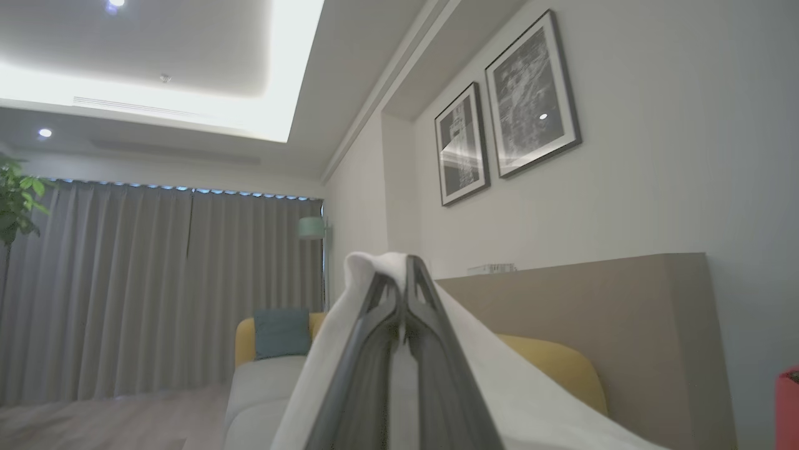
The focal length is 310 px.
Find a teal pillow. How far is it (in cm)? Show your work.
Pixel: (281, 324)
Opposite edges: (255, 335), (309, 332)
Size in the image = sqrt((309 - 255)^2 + (335 - 332)^2) = 54 px
Actual size: about 43.7 cm
Distance = focal length * actual size / size in the image = 310 * 43.7 / 54 = 250.9 cm
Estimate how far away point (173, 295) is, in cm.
310.6
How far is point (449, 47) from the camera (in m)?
1.753
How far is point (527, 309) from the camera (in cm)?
105.5
